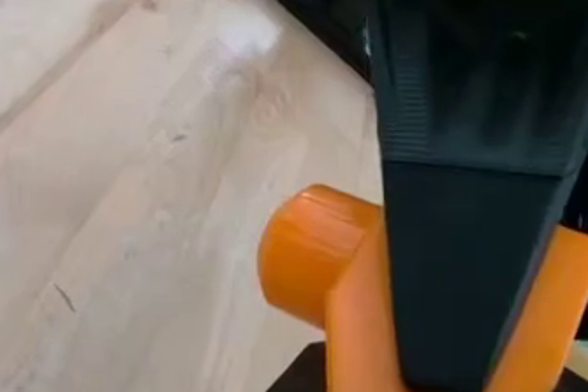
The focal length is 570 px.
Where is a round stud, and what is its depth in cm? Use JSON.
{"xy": [316, 250], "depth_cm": 9.9}
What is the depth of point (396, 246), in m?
0.086
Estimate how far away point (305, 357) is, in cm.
9.9
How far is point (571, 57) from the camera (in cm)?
8.9
